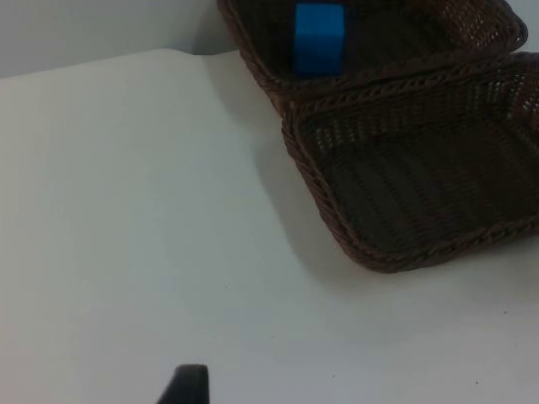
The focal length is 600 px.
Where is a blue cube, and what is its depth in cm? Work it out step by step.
Pixel: (318, 40)
Endpoints: (294, 39), (342, 41)
Apparent size = sqrt((342 - 294)^2 + (41 - 39)^2) = 48 px
Real size ≈ 4.9 cm
Distance from the camera = focal length * real size / apparent size = 600 * 4.9 / 48 = 61.2 cm
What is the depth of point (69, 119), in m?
0.641
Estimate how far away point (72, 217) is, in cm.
56.8
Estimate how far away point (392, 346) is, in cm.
49.3
